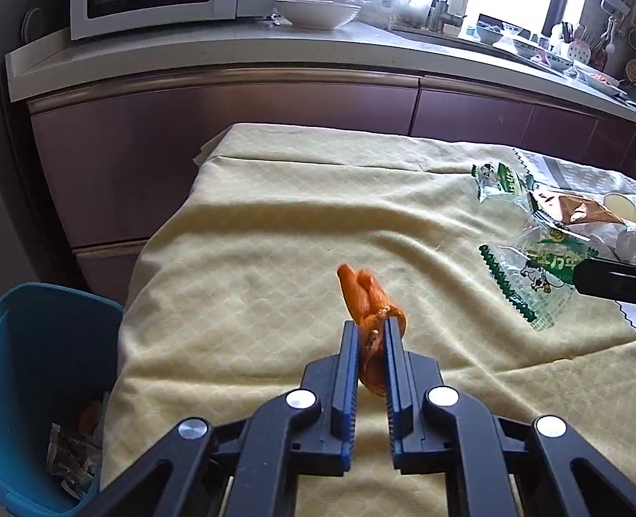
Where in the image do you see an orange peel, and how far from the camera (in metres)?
[365, 297], 0.140 metres

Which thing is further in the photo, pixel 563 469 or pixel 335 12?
pixel 335 12

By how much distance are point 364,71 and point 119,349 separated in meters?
0.560

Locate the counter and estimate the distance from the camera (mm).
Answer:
[193,48], 443 mm

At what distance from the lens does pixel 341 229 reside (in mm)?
266

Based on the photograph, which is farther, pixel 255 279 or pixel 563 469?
pixel 255 279

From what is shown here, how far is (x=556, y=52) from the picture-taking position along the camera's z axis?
1161mm

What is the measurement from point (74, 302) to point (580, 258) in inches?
14.96

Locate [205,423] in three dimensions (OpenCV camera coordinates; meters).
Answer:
(-0.028, 0.039, 0.075)

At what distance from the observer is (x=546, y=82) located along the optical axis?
0.632 metres

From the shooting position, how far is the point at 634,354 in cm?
18.7

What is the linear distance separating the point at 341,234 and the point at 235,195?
90mm

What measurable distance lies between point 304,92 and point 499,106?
0.442 meters

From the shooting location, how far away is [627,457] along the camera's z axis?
12.7cm

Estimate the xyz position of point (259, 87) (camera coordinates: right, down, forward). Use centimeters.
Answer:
(-10.2, -27.4, 51.9)

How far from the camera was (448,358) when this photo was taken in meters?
0.186

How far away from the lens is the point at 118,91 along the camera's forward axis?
1.476 ft

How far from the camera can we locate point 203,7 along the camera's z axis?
1.772 feet

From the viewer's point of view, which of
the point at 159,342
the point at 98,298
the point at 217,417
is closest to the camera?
the point at 217,417
